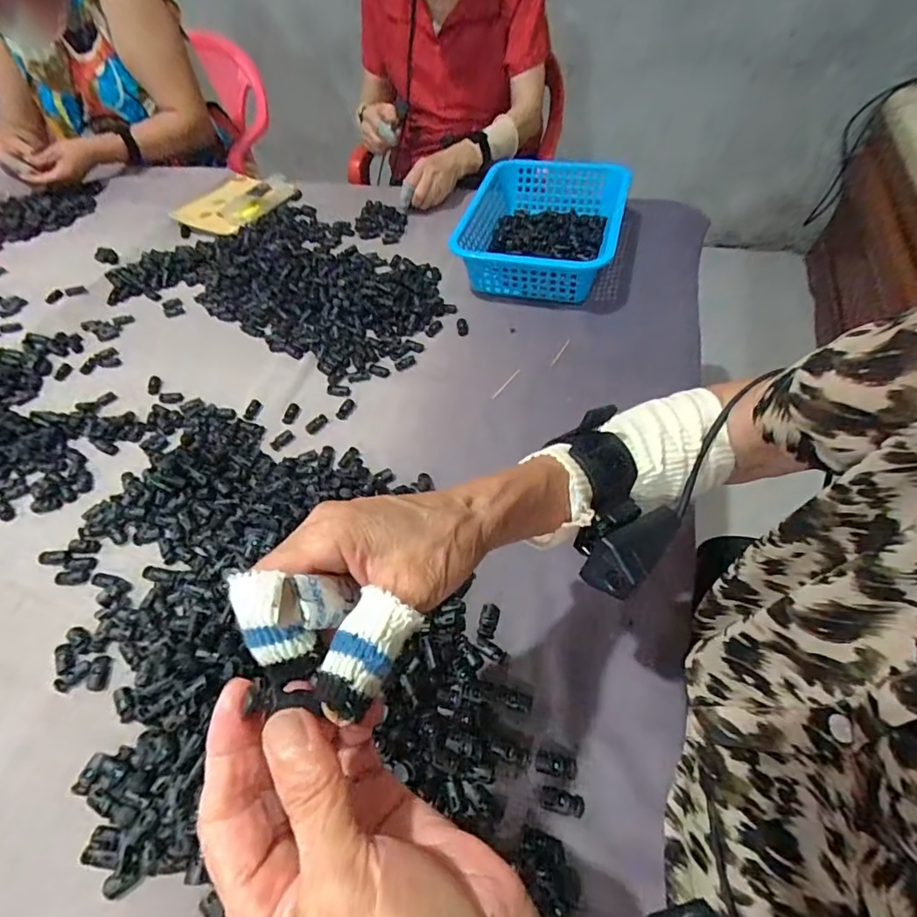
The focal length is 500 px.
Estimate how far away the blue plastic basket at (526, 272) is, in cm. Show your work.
Endpoints: (449, 236), (619, 236)
Physical size: about 25.9 cm
Size in the image = 619 - 449 = 170 px
Depth = focal length * physical size / size in the image = 500 * 25.9 / 170 = 76.2 cm
